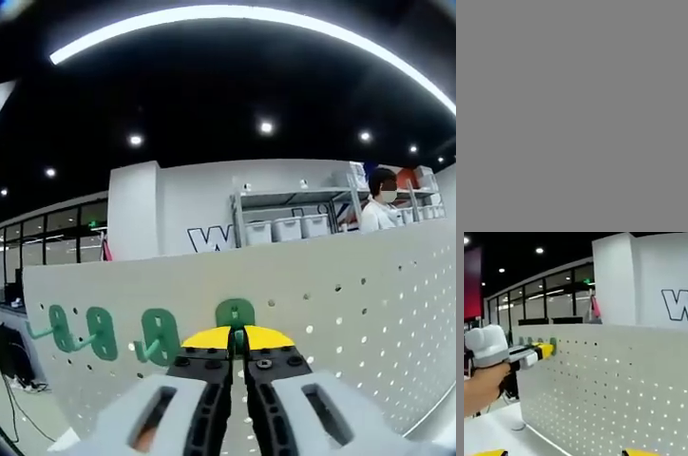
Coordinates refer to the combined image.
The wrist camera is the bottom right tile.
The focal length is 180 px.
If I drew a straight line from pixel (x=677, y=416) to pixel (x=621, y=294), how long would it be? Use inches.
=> around 100.8 in
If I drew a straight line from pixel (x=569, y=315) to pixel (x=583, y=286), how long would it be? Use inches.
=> around 31.1 in
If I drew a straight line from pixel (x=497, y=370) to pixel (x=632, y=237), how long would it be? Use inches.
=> around 115.6 in
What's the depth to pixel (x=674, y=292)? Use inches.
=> around 89.6 in
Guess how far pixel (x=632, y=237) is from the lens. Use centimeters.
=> around 238.7 cm
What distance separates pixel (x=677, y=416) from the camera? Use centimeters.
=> around 23.6 cm
